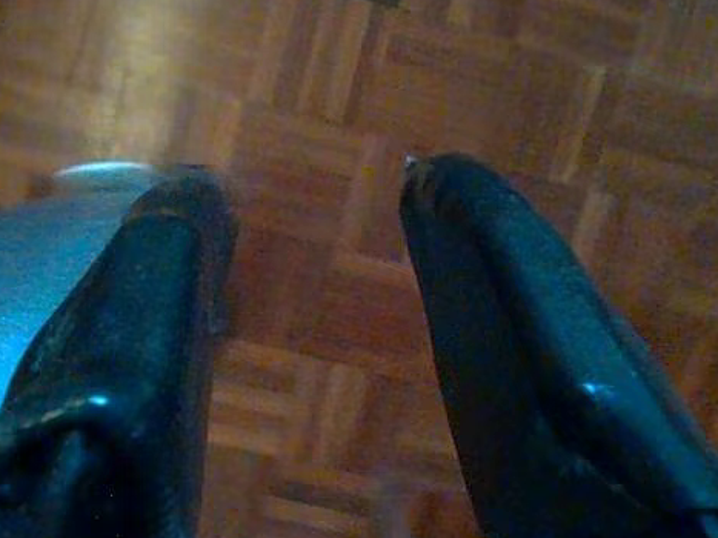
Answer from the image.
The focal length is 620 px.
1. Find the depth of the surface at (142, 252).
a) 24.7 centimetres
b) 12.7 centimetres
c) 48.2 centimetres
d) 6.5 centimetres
d
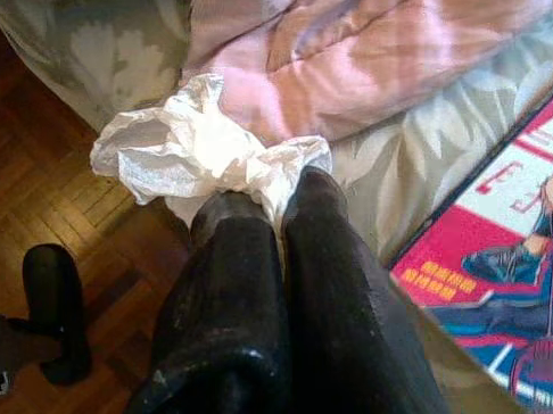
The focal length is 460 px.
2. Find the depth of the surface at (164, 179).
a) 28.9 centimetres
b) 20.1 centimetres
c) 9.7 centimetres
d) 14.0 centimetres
c
